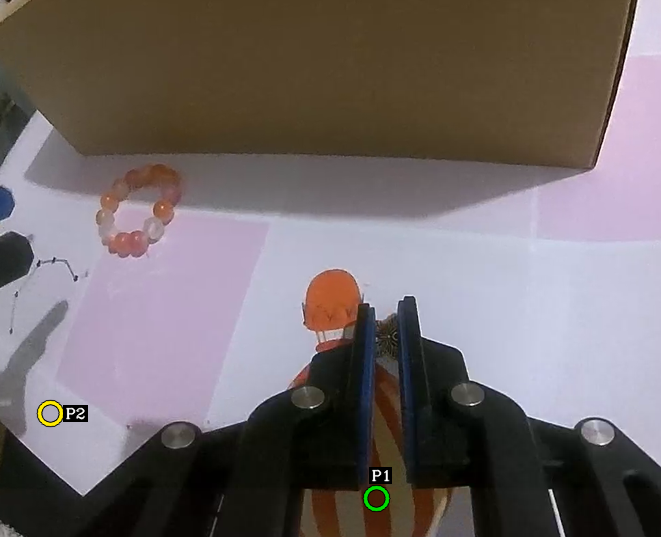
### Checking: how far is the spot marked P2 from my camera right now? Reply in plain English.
The depth is 16.4 cm.

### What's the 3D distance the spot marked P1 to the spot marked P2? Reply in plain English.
Just about 15.8 cm.

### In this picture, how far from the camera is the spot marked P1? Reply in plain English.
That's 11.1 cm.

